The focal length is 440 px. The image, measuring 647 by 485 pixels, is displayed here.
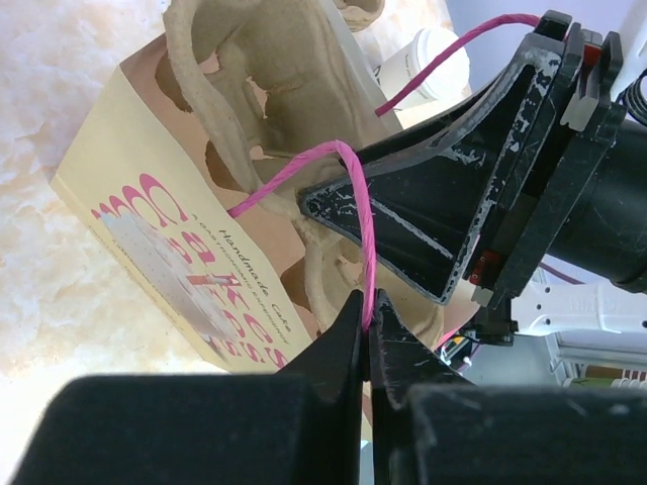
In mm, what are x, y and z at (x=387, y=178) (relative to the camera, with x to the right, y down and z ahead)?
(25, -25, 169)

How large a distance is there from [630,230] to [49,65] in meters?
0.44

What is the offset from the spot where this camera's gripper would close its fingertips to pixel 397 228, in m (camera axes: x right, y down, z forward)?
(0.015, -0.025, 0.029)

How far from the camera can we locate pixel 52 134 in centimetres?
38.6

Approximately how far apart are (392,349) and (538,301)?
1.506ft

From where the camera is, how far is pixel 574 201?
12.8 cm

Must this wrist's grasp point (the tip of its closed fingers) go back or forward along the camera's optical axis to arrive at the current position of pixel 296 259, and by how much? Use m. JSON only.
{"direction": "forward", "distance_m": 0.072}

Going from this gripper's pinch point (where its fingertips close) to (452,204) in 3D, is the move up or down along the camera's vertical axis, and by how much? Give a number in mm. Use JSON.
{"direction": "up", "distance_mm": 34}

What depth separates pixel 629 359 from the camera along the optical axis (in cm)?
69.0

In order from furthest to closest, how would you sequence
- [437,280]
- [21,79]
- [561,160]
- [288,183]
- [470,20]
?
[470,20] → [21,79] → [288,183] → [437,280] → [561,160]

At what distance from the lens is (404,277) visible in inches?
7.15

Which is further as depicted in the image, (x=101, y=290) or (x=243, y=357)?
(x=101, y=290)

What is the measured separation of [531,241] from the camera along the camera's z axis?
142mm

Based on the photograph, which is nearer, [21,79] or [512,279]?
[512,279]

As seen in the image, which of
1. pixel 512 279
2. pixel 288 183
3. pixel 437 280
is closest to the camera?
pixel 512 279

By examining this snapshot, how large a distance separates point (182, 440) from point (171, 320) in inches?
16.44

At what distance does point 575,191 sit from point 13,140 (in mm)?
409

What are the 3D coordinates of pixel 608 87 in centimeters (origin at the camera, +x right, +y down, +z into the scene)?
(8.3, -4.5, 11.8)

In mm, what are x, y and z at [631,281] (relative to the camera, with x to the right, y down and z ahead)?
(109, 14, 143)

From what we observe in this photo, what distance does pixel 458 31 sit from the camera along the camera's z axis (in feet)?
2.50

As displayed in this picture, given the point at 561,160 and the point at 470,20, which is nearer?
the point at 561,160

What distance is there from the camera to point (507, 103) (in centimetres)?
12.5

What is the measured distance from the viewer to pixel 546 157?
12.8 cm

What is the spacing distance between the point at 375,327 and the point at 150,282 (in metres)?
0.32

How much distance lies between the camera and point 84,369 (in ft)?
1.26

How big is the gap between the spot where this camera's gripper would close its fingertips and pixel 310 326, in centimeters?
9.3

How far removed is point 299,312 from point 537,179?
5.42 inches
